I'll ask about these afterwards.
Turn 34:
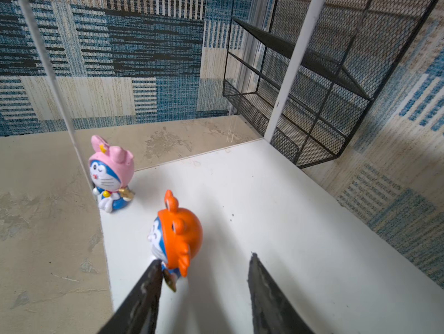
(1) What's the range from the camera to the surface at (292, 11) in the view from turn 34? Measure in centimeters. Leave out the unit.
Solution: 46.4
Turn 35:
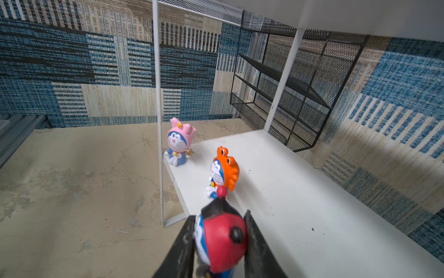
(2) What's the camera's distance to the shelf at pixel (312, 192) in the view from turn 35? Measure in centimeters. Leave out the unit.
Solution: 19.3
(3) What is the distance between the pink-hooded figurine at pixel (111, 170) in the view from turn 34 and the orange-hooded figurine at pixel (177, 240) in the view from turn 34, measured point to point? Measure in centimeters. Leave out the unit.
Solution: 6.6
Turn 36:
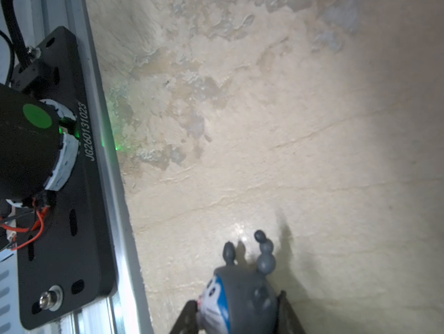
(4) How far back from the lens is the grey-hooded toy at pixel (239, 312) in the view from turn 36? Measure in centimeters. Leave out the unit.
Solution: 7.9
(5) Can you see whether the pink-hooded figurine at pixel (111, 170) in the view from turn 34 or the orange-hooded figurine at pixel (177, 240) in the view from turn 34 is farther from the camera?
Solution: pink-hooded figurine
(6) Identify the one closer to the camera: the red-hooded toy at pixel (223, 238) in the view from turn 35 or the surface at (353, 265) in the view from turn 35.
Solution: red-hooded toy at pixel (223, 238) in the view from turn 35
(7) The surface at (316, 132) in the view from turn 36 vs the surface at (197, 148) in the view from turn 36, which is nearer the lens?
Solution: surface at (316, 132) in the view from turn 36
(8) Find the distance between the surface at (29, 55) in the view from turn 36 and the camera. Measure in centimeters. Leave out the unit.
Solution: 20.7
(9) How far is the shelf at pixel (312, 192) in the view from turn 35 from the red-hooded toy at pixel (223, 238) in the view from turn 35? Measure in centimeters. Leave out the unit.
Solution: 16.8
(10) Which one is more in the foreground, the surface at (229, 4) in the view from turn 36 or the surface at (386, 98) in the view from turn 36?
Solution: surface at (386, 98) in the view from turn 36
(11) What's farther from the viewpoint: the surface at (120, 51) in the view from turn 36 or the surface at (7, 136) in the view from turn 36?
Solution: surface at (120, 51) in the view from turn 36
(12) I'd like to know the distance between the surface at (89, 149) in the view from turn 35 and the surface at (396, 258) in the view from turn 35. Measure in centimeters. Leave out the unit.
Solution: 58.4
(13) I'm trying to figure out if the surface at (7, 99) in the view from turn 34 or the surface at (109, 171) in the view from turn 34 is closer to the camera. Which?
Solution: surface at (109, 171) in the view from turn 34
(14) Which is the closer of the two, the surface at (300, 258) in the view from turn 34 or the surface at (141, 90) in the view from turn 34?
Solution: surface at (300, 258) in the view from turn 34
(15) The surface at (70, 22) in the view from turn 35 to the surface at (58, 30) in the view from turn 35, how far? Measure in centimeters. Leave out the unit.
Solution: 4.0
